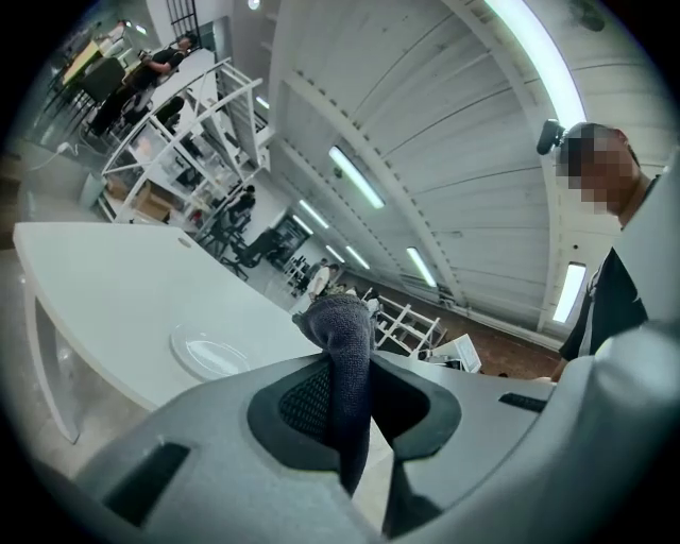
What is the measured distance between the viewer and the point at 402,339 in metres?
4.170

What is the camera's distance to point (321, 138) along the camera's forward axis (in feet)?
8.366

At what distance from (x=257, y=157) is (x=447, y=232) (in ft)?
11.904

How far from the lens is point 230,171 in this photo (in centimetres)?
251.3

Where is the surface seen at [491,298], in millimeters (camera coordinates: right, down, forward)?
(3202, 585, 2811)

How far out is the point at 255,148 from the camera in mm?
2012

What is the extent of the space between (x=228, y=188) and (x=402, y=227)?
3.703m

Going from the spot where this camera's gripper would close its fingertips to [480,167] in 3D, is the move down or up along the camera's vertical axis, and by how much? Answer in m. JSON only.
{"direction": "up", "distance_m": 1.200}

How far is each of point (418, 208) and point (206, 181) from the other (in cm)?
399.7

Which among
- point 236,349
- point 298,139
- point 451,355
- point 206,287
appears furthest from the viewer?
point 298,139

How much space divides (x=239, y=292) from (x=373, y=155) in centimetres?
253.5

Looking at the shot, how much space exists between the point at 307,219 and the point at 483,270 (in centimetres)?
516.3

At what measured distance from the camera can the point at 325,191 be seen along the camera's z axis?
3.974 meters

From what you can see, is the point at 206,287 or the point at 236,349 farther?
the point at 206,287

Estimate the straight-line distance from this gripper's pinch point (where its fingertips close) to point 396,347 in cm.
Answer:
445.1

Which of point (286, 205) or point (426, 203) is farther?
point (286, 205)

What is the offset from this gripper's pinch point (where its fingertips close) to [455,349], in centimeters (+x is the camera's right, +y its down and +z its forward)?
(16.6, 7.1, 10.4)

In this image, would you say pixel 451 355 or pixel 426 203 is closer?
pixel 451 355

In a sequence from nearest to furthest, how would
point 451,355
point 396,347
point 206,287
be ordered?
point 451,355 → point 206,287 → point 396,347

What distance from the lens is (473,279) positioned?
9.535ft

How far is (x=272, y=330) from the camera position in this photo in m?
0.485

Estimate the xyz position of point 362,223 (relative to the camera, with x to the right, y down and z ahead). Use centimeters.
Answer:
(48.5, -137.5, 448.7)

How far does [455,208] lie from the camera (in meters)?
2.007

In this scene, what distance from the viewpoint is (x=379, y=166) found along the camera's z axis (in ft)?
7.116

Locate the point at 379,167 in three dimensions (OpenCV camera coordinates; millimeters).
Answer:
(515, -1589, 2174)

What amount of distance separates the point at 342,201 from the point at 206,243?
335.8cm

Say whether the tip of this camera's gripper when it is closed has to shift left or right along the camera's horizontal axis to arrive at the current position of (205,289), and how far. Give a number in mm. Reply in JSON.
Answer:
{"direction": "left", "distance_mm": 394}
